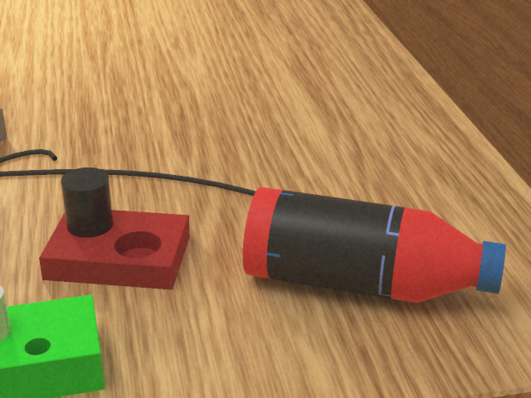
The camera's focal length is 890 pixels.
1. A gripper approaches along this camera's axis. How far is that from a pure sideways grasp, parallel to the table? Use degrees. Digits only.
32
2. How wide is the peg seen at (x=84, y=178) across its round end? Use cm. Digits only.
3.0
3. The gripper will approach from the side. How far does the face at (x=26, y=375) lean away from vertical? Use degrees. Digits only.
0
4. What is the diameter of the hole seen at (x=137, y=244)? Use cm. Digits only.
3.0
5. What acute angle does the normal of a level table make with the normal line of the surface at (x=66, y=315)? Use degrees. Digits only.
0
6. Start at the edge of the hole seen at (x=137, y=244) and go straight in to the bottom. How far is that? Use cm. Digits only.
1.3
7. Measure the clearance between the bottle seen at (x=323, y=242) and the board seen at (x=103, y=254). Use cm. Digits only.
4.4
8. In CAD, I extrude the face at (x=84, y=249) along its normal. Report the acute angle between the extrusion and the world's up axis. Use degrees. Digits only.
0
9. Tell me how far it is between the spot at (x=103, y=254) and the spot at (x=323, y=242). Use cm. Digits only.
13.9
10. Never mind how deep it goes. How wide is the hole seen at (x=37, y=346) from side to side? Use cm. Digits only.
1.4
